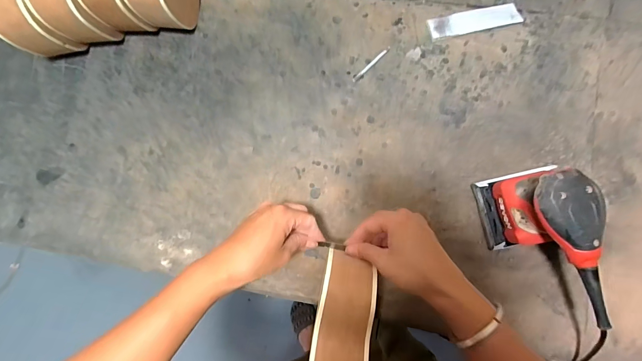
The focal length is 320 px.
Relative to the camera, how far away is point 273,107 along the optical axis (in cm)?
53.5

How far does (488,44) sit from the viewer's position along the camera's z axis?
1.758 feet

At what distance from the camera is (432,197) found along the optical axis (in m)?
0.51

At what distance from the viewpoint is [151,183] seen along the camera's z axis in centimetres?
51.6

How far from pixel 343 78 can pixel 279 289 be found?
1.181ft

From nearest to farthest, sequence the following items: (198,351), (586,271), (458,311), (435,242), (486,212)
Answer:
(458,311), (435,242), (586,271), (486,212), (198,351)

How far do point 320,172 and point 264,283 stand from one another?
0.20 meters

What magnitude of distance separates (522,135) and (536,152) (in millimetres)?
35

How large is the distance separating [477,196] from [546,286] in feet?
0.54

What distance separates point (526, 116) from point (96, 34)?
695 millimetres

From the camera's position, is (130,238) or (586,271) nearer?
(586,271)

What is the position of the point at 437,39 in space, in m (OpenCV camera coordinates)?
(0.195, -0.236, 0.533)

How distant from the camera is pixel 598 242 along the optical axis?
37.2 cm

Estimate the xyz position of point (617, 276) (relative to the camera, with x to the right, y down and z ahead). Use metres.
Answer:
(0.443, 0.144, 0.477)

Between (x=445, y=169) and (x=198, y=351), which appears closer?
(x=445, y=169)

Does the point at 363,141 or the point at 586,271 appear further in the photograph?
the point at 363,141

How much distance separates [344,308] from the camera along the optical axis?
361mm

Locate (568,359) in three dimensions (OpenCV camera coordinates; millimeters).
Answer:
(365, 265, 470)

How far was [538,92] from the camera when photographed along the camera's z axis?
0.52 meters

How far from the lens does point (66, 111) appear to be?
0.54m

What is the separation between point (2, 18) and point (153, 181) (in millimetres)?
291

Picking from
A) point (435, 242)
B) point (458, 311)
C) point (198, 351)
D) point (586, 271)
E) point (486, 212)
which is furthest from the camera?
point (198, 351)

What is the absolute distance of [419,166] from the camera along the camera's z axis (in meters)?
0.52
